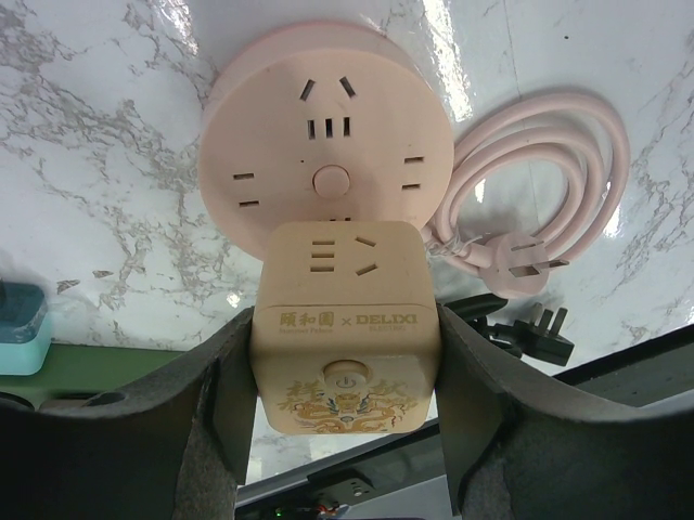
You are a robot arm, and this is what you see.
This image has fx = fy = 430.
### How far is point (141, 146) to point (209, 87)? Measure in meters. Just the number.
0.039

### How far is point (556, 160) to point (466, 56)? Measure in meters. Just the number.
0.075

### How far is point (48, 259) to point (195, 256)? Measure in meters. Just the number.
0.068

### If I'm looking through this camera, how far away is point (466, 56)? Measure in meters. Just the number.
0.171

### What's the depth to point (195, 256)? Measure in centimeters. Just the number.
21.8

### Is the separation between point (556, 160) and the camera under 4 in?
no

